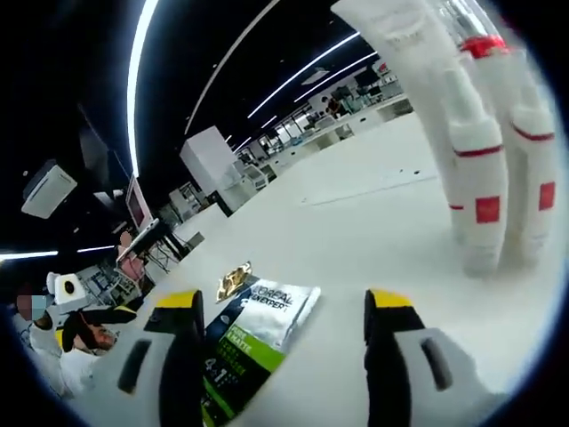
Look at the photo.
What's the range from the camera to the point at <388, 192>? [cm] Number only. 21.8
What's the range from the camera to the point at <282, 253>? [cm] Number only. 25.1
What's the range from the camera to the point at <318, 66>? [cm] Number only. 387.8
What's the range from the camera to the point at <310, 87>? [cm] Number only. 432.6
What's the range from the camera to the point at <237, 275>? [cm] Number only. 26.6
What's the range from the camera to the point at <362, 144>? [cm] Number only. 52.1
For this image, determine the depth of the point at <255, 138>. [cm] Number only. 496.0
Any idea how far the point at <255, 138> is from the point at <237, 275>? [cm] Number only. 522.6
